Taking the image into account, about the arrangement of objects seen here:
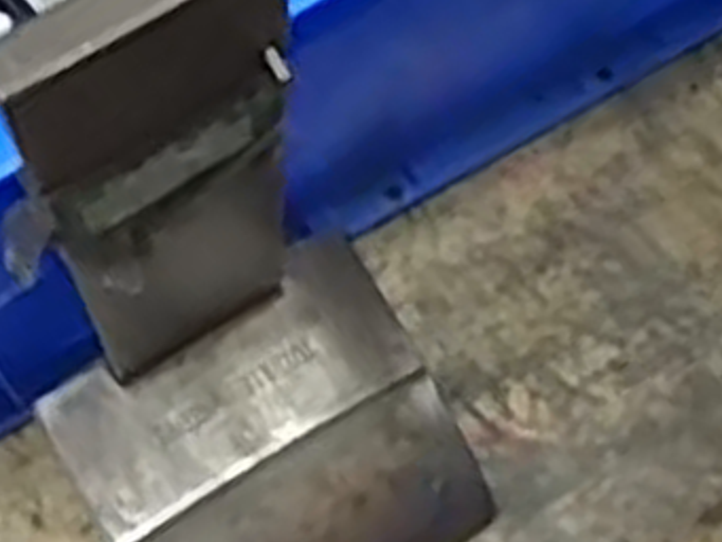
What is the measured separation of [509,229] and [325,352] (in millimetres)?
89

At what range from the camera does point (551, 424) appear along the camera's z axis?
19.16 inches

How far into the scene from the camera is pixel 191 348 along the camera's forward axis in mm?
437

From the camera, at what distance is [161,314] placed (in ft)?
1.418

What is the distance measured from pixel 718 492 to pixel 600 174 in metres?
0.100

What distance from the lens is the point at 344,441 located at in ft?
1.435

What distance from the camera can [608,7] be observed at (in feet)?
1.659

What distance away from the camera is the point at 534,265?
50.0cm

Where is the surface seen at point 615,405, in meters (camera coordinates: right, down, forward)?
(0.073, 0.039, 0.489)

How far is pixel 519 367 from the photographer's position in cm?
49.1

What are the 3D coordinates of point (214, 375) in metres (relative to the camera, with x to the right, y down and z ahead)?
(-0.039, 0.028, 0.435)

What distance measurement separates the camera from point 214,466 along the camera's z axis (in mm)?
429

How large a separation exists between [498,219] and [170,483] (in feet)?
0.448

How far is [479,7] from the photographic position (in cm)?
52.9

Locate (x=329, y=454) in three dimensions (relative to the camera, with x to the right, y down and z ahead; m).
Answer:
(-0.009, 0.048, 0.435)
